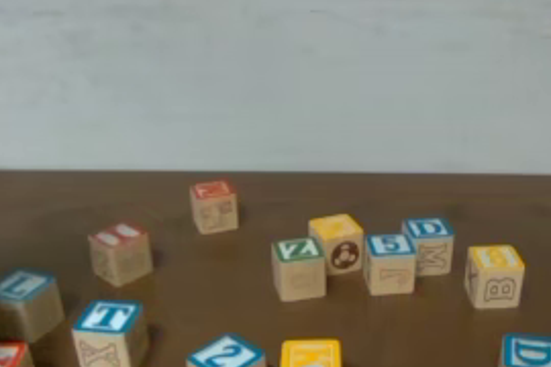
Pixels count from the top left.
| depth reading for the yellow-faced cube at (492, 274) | 426 mm |
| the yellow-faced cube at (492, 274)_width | 36 mm |
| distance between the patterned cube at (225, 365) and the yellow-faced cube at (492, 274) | 185 mm |
